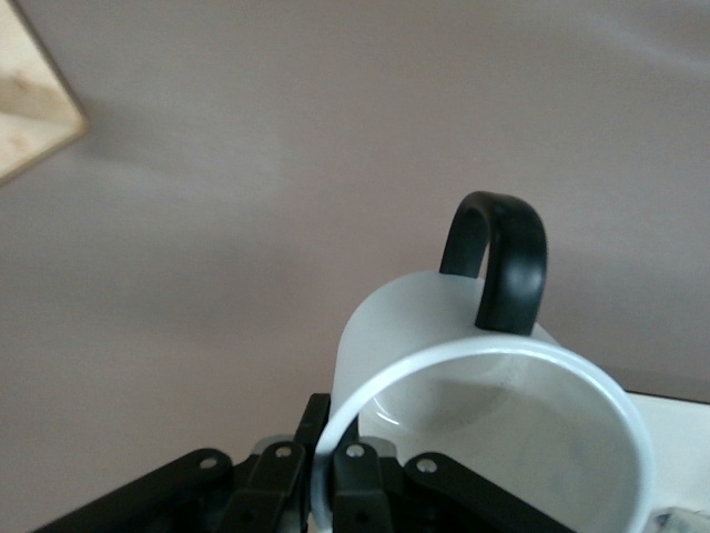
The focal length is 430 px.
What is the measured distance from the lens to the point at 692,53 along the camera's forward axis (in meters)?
0.403

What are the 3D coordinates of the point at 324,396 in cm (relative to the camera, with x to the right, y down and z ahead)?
(-1.2, 4.6, 15.8)

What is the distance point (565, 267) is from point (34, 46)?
54.6cm

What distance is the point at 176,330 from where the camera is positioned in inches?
17.28

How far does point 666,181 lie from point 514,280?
0.415 meters

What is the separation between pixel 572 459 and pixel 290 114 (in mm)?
367

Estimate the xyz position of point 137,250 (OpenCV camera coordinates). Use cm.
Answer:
(-22.2, -2.1, 42.8)

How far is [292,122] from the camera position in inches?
16.22

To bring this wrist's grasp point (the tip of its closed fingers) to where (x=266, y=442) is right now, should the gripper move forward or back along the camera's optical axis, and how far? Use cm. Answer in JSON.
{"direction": "back", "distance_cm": 3.9}

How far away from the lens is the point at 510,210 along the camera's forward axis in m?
0.119

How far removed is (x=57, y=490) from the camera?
46.2 cm

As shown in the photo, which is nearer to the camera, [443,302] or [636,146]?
[443,302]

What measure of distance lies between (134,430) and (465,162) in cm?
43.9

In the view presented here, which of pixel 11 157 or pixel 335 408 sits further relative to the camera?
pixel 11 157

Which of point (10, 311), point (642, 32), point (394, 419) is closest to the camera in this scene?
point (394, 419)

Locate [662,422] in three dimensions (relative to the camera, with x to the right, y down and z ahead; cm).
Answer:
(32.0, 15.9, 44.8)

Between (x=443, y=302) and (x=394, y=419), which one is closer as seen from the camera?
(x=443, y=302)

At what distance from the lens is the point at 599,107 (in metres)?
0.410

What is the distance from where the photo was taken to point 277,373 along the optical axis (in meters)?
0.445

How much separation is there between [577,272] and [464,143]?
0.172 metres

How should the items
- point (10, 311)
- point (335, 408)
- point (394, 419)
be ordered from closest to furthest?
1. point (335, 408)
2. point (394, 419)
3. point (10, 311)

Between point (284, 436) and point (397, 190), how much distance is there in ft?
1.062

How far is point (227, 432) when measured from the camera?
45.3 centimetres

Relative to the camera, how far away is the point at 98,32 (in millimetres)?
402

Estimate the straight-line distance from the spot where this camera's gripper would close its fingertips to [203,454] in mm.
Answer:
61

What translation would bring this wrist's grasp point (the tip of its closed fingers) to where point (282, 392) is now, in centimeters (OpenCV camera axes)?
(-6.9, 6.4, 28.3)

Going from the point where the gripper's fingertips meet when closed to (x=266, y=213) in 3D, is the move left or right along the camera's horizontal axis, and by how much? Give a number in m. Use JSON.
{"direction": "left", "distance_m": 0.080}
